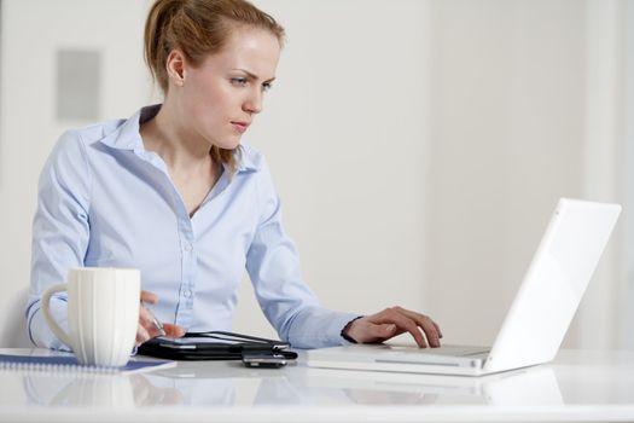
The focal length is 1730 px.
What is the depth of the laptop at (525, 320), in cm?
194.5
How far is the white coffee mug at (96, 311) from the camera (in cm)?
187.8
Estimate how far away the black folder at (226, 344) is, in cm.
205.1
